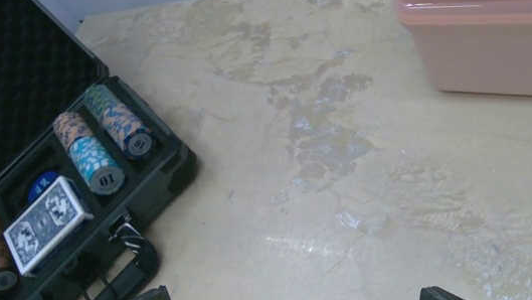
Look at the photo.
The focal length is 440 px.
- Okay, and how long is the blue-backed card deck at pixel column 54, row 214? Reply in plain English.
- In the real world, the longest dimension of the blue-backed card deck at pixel column 54, row 214 is about 9.3cm.
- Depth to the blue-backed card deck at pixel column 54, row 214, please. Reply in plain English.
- The camera sees the blue-backed card deck at pixel column 54, row 214 at a depth of 46.3cm.
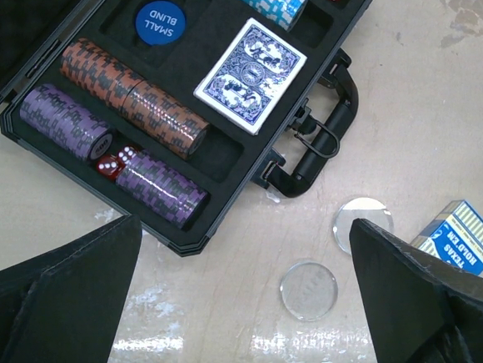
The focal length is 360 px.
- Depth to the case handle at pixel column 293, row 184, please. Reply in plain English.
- The camera sees the case handle at pixel column 293, row 184 at a depth of 35.3cm.
